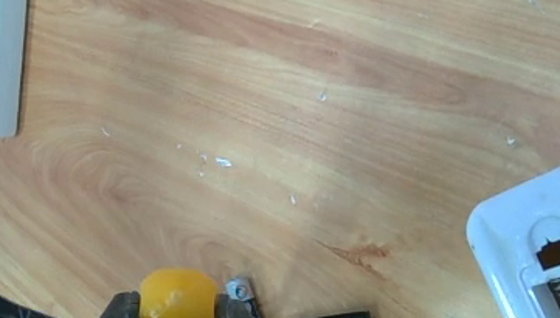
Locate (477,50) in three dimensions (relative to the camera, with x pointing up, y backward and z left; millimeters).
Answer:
(33, -221, -59)

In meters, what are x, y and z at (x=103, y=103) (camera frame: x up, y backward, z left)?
(0.028, -0.329, 0.089)

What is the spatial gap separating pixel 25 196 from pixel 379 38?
0.234 m

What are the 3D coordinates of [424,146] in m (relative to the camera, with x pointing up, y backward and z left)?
(0.003, -0.231, -0.046)

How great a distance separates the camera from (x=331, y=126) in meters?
0.252

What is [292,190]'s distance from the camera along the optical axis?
0.861 feet

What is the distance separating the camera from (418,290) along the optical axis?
0.233 meters

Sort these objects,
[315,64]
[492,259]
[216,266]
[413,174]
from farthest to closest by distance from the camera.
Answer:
[216,266] > [315,64] > [413,174] > [492,259]

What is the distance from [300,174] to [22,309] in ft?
0.381

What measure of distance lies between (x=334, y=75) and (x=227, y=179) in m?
0.064

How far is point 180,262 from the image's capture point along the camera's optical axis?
0.299m

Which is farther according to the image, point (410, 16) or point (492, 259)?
point (410, 16)

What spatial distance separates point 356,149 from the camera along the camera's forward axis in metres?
0.247

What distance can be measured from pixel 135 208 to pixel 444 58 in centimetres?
16.1

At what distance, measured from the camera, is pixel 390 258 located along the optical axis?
23.8cm

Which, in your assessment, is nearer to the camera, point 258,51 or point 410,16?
point 410,16

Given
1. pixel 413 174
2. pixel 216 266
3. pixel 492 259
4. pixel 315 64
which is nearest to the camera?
pixel 492 259

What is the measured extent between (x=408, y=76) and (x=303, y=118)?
0.143ft

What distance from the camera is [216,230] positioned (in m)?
0.286

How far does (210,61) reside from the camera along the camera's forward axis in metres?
0.287

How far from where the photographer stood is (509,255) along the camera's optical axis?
195mm

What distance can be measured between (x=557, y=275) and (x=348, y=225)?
0.079m

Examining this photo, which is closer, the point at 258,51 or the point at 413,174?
the point at 413,174
